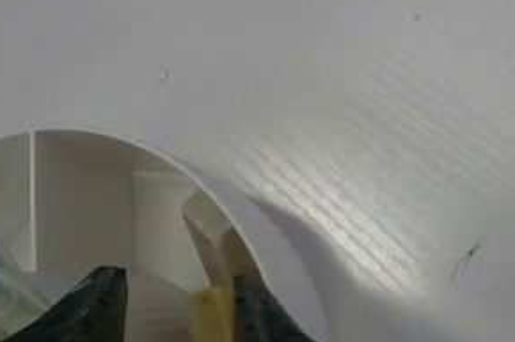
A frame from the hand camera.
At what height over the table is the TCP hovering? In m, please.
about 0.129 metres
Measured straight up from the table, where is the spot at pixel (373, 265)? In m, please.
about 0.000 metres
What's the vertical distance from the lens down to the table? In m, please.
about 0.269 metres
